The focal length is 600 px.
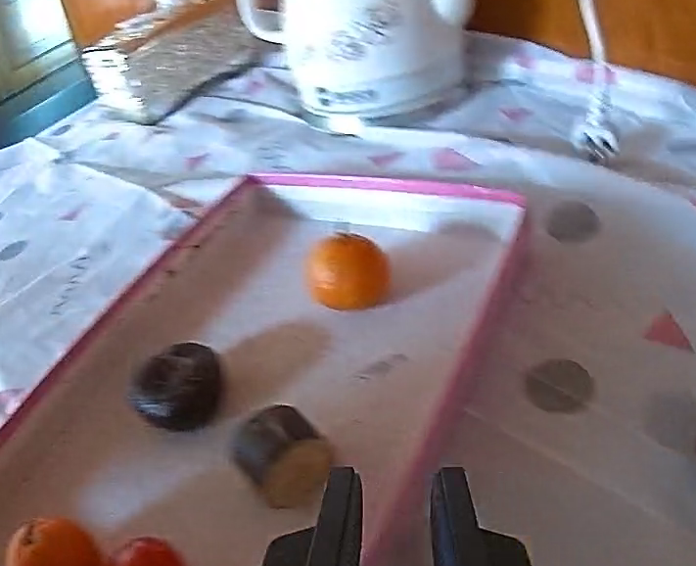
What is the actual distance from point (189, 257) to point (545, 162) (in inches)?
8.57

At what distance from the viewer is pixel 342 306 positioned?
0.969ft

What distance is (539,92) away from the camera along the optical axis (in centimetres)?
47.5

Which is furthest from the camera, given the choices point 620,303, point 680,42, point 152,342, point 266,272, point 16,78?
point 16,78

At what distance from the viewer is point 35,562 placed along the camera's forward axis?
18.1 cm

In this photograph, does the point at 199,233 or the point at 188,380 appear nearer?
the point at 188,380

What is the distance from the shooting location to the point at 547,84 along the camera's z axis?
0.47m

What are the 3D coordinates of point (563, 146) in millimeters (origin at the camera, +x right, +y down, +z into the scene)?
(148, -97, 394)

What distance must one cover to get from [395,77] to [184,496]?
346 millimetres

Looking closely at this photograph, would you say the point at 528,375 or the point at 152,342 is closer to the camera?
the point at 528,375

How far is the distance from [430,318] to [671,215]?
14.8 centimetres

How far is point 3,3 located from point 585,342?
4.42 m

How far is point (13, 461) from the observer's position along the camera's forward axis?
9.87 inches

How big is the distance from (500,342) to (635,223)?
0.378 feet

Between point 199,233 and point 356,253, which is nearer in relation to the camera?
point 356,253

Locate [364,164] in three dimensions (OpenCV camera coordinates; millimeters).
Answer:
(11, -83, 417)

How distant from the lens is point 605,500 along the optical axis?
19.8 cm

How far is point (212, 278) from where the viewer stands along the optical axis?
35.1 cm

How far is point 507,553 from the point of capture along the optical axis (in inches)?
3.34

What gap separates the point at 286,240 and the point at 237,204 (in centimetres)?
4.5

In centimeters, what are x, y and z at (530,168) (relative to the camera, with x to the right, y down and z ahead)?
(10.7, -6.9, 34.3)

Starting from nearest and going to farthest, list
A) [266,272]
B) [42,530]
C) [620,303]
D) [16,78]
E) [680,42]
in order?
[42,530]
[620,303]
[266,272]
[680,42]
[16,78]

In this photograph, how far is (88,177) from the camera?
540mm
